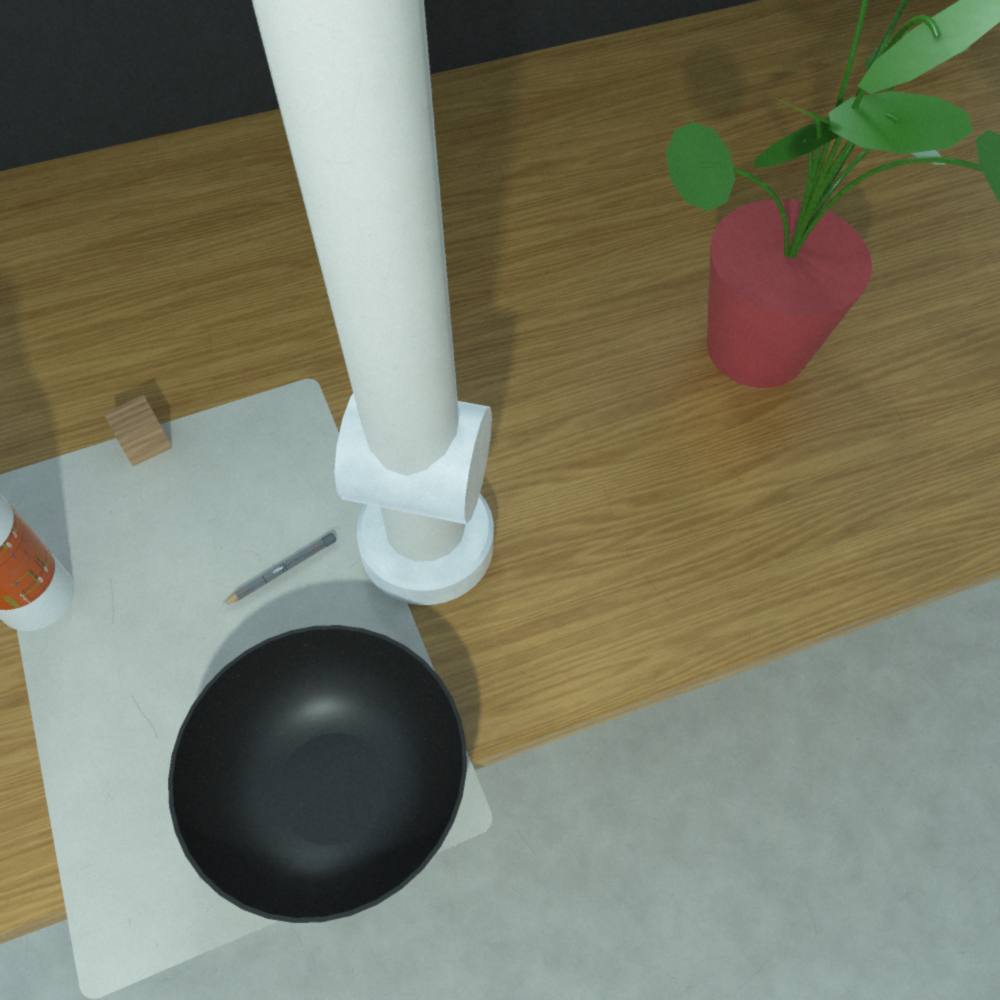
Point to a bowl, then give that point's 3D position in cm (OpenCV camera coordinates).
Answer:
[317,774], at (-13.2, 19.9, 69.9)

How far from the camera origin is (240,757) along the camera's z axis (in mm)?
691

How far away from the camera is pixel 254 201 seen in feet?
3.298

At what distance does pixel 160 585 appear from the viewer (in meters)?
0.779

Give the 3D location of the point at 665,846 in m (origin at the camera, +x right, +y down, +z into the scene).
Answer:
(0.248, 0.519, 1.444)

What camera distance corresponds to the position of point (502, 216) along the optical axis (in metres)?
0.997

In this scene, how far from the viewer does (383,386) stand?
0.548 meters

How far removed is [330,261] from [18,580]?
1.303 ft

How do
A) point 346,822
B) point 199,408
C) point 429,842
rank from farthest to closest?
point 199,408 > point 346,822 > point 429,842

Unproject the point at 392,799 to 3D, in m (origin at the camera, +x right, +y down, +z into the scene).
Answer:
(-0.077, 0.214, 0.689)

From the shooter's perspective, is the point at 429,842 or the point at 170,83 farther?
the point at 170,83

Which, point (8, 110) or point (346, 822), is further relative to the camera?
point (8, 110)

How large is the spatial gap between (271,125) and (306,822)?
758mm

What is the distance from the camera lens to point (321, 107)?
0.375 m

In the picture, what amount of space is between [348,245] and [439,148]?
25.95 inches

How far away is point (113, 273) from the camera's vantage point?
0.952 m

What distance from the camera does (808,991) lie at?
134.7 centimetres

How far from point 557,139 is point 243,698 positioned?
2.284 ft
